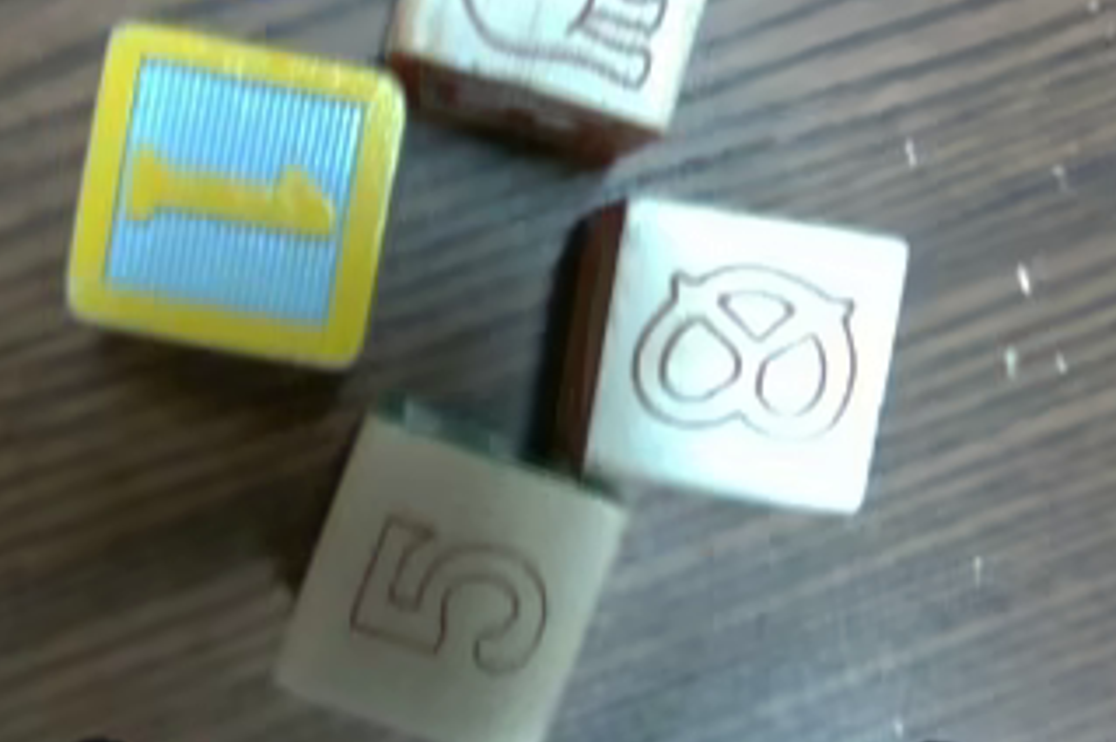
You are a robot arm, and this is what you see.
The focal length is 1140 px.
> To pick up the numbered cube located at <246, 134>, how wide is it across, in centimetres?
Around 3.0 centimetres.
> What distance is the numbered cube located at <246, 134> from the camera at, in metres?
Around 0.112 metres.
